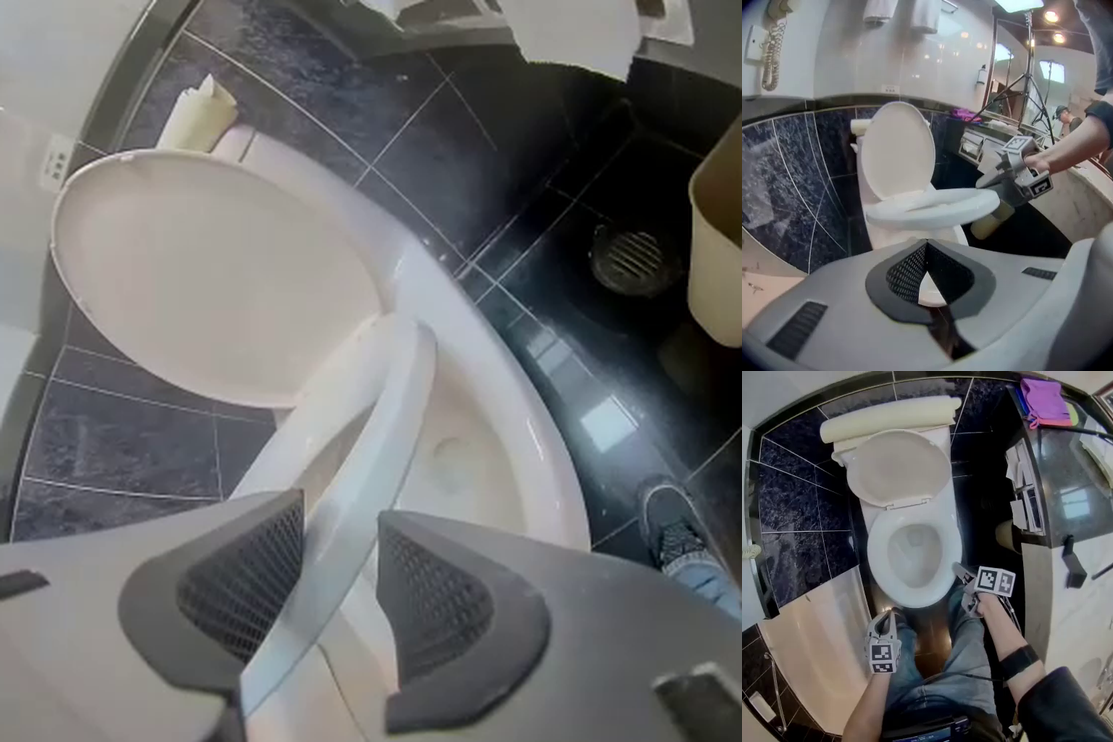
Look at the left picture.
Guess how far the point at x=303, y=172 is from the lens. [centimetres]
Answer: approx. 35.9 cm
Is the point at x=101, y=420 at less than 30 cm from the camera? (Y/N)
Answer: N
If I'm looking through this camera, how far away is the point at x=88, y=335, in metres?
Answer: approx. 0.524 m
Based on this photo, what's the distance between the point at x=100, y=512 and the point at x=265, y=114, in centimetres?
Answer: approx. 76.1 cm
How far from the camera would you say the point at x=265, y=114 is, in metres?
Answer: approx. 0.378 m
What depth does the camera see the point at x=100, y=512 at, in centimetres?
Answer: approx. 39.7 cm
